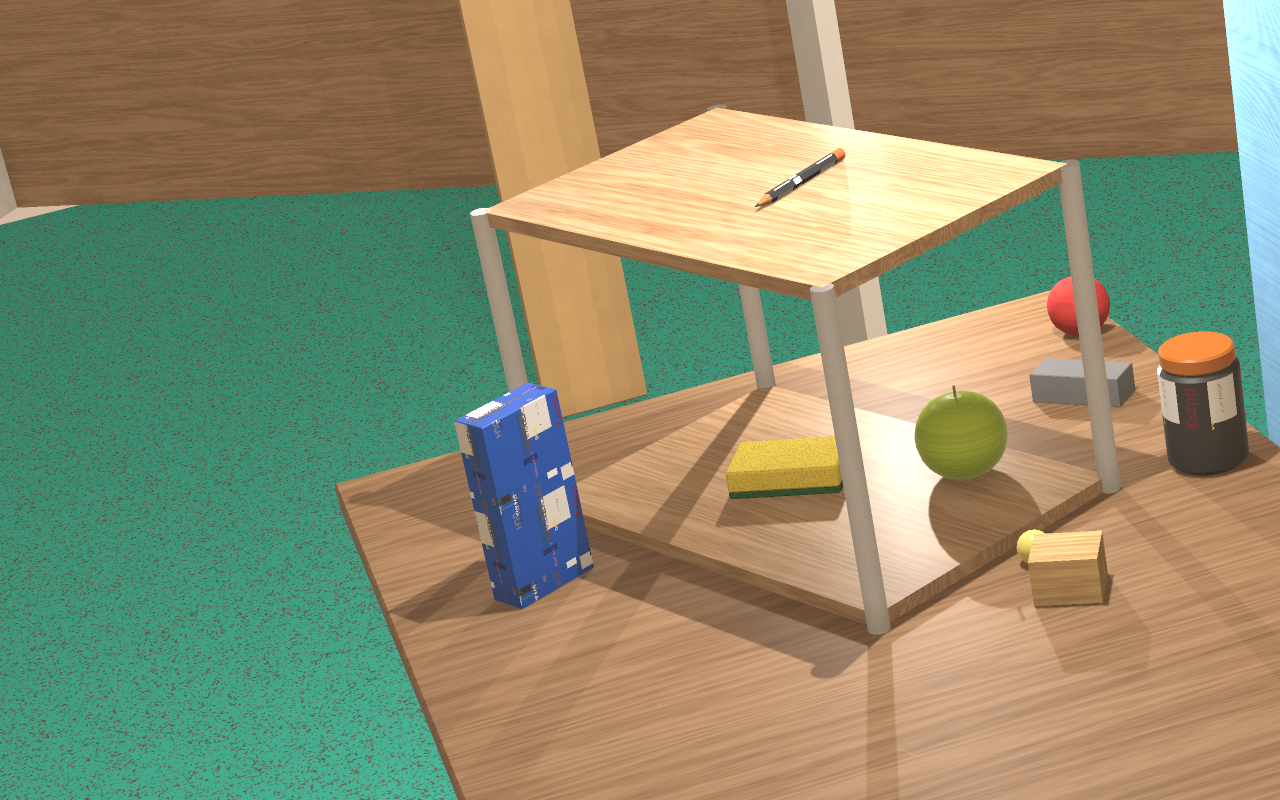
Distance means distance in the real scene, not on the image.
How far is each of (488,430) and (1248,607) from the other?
646mm

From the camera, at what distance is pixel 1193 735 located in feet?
6.680

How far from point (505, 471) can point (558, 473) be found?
61 millimetres

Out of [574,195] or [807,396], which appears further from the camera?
[807,396]

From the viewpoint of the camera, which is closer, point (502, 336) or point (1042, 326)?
point (502, 336)

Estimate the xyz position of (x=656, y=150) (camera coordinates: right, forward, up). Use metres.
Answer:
(0.015, 2.556, 0.229)

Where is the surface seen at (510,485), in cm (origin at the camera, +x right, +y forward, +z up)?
(-11.1, 239.1, -7.3)

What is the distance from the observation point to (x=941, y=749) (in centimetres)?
208.3

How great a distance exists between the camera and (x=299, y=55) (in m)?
6.440

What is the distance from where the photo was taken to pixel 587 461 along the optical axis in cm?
269.5

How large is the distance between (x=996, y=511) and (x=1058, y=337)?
409 millimetres

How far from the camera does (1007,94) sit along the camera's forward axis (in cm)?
583.0

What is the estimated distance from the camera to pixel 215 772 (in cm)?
406.1

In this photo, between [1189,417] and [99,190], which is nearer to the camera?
[1189,417]

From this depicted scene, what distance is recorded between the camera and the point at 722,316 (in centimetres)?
537.1

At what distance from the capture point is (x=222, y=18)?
647.5 cm

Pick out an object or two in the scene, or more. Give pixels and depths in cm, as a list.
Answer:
- pencil (802, 177): 238.8 cm
- jar (1202, 403): 238.9 cm

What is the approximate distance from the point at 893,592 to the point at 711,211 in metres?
0.360
